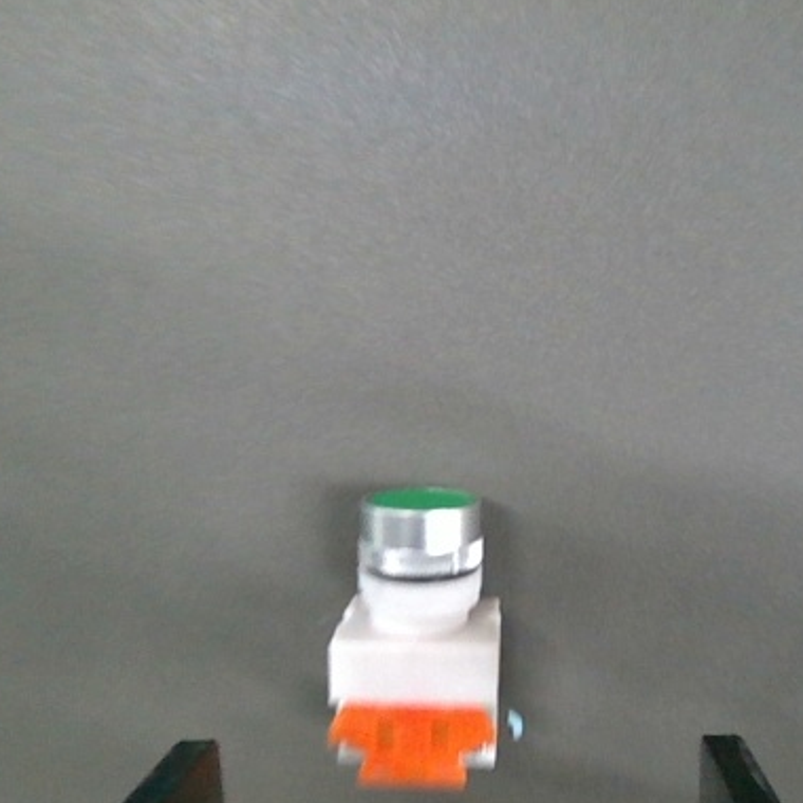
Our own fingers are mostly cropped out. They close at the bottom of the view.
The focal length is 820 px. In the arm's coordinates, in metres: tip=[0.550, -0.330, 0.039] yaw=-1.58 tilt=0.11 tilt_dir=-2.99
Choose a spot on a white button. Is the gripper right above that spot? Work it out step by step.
White button: pixel (415, 637)
Going straight down, the gripper lands at: (467, 748)
Gap right in the picture ≈ -0.011 m
Gap up in the picture ≈ 0.026 m
Picture right, in the arm's axes = (cos(yaw), sin(yaw)) = (cos(-1.58), sin(-1.58)) = (-0.009, -1.000)
Picture up, in the arm's axes = (-sin(yaw), cos(yaw)) = (1.000, -0.009)
Move = gap right * picture right + gap up * picture up = -0.011 * (-0.009, -1.000) + 0.026 * (1.000, -0.009) = (0.026, 0.011) m
New position = tip + move = (0.550, -0.330) + (0.026, 0.011) = (0.576, -0.319) m
Distance to move = sqrt(0.026^2 + 0.011^2) = 0.028 m
Lined up (within 0.02 m)? 0.028 >= 0.02, so no
